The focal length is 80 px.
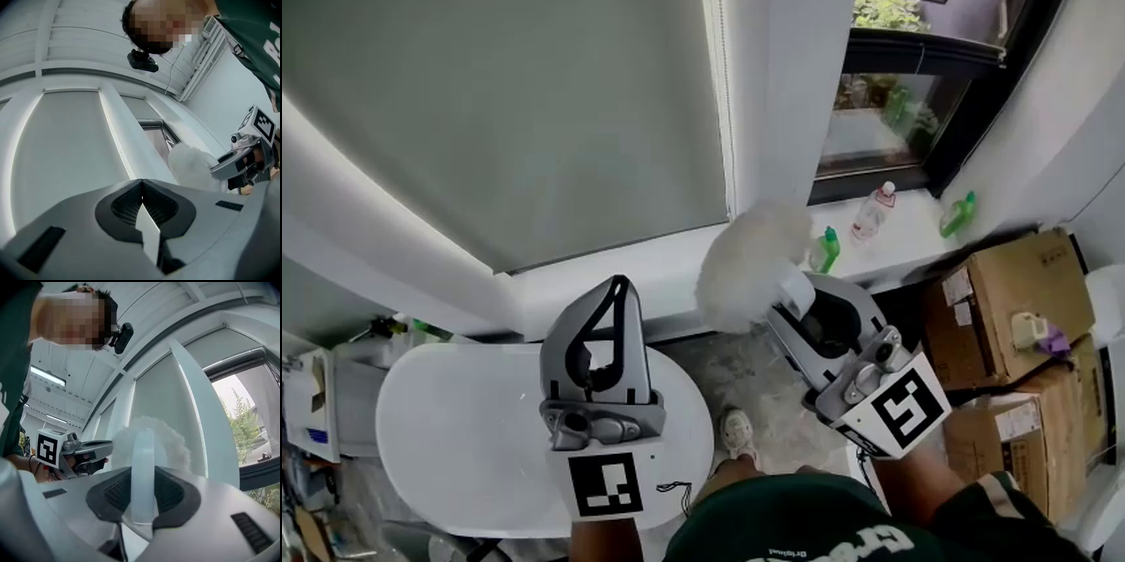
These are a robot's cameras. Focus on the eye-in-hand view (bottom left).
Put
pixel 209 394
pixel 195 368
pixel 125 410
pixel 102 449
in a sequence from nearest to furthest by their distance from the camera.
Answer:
pixel 102 449 < pixel 209 394 < pixel 195 368 < pixel 125 410

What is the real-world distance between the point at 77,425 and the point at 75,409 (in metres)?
2.667

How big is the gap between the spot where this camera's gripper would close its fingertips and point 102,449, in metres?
0.116

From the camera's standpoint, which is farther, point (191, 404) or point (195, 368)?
point (191, 404)

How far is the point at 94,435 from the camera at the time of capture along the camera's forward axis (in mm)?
2367

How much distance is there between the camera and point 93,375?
1.697m

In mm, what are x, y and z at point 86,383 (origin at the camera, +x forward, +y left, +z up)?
(1909, 1416, 1004)

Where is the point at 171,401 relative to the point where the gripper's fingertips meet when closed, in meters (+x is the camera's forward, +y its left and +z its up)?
(0.523, -0.251, 0.221)

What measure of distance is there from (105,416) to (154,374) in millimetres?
1633

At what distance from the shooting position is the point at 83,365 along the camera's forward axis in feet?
4.721

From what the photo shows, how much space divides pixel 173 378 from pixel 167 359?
18.33 inches

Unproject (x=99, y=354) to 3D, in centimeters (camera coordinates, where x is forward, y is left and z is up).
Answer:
(111.8, 69.9, 112.5)

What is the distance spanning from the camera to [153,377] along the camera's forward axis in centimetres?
99.8

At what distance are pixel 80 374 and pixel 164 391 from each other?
2103 millimetres

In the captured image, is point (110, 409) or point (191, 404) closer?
point (191, 404)

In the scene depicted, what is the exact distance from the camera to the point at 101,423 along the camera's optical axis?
7.322ft

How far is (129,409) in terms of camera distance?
3.675ft

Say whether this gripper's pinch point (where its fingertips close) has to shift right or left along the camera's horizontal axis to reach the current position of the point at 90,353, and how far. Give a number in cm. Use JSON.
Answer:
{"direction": "left", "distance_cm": 97.2}

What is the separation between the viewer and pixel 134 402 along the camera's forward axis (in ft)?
3.638

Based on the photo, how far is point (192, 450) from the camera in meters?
0.380

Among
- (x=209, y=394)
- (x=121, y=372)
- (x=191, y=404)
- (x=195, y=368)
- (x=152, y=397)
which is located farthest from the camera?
(x=121, y=372)

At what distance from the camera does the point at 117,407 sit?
1057 millimetres

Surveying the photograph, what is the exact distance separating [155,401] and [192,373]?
0.453m

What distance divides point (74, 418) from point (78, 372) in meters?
2.979

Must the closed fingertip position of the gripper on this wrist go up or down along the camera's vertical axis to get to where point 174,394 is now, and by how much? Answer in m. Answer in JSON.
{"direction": "up", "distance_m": 0.282}

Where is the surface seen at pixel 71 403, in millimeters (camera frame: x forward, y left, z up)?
(2691, 2642, 710)

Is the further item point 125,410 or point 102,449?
point 125,410
